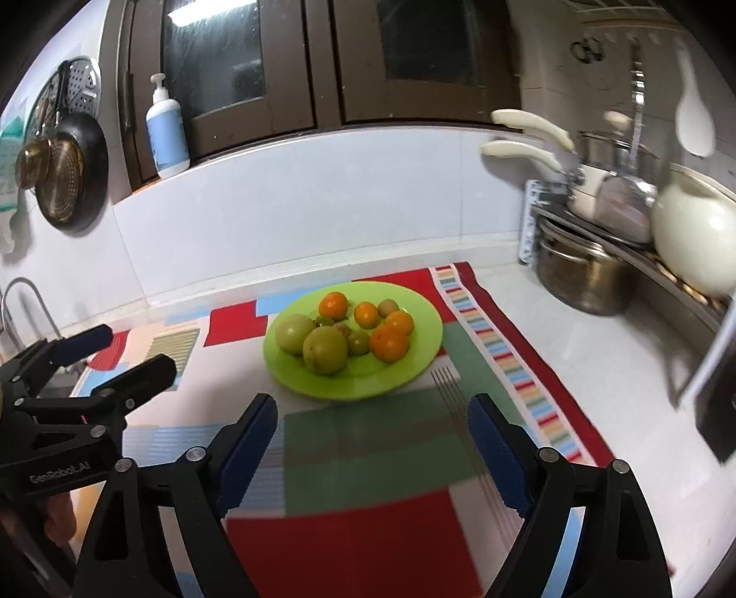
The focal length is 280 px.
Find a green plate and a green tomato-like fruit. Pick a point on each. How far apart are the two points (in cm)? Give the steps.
Green plate: at (366, 376), depth ≈ 29.0 cm
Green tomato-like fruit: at (295, 326), depth ≈ 31.4 cm
Offset in the image plane ≈ 9.7 cm
Depth offset = 31.4 - 29.0 = 2.4 cm
Total distance = √(offset in the image plane² + depth offset²) = √(9.7² + 2.4²) = 10.0 cm
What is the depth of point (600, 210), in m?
0.276
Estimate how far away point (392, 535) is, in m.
0.164
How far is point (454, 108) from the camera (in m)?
0.390
